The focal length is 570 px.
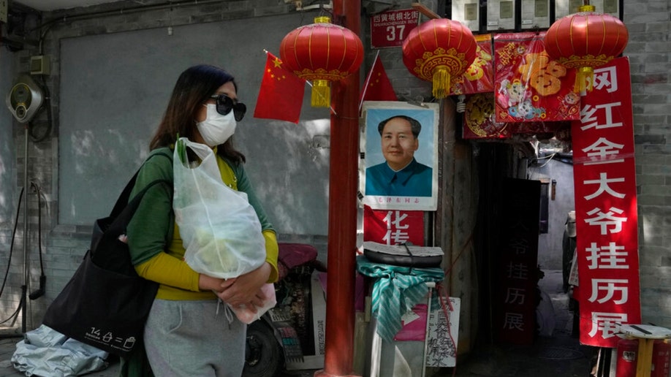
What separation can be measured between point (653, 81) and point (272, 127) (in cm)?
365

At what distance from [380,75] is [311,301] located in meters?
2.33

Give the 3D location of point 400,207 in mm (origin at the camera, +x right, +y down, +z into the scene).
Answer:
(623, 186, 5488)

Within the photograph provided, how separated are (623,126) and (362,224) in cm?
249

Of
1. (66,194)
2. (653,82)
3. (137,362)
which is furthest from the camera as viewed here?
(66,194)

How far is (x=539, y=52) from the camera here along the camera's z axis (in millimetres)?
5086

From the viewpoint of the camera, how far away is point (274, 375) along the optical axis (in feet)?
17.5

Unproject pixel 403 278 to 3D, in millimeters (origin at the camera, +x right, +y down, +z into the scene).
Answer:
(555, 741, 4684)

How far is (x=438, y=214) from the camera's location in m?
5.53

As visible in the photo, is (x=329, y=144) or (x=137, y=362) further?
(x=329, y=144)

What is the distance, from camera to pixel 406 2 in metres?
5.55

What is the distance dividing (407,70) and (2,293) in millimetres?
5874

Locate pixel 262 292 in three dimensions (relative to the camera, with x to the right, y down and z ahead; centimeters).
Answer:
(-27, 38, 206)

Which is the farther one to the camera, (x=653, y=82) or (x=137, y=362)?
(x=653, y=82)

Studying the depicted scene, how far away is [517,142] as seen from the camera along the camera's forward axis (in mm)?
6207

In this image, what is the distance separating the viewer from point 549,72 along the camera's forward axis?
5.07m

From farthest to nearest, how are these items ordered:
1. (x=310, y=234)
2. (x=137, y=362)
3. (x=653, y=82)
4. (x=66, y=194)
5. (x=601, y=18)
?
(x=66, y=194) → (x=310, y=234) → (x=653, y=82) → (x=601, y=18) → (x=137, y=362)

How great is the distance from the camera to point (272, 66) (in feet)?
17.1

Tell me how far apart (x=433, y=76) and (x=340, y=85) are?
2.57ft

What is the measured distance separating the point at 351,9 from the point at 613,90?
238cm

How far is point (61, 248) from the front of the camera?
7.05m

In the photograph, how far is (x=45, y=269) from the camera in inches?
281

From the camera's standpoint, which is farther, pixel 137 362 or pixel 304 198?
pixel 304 198
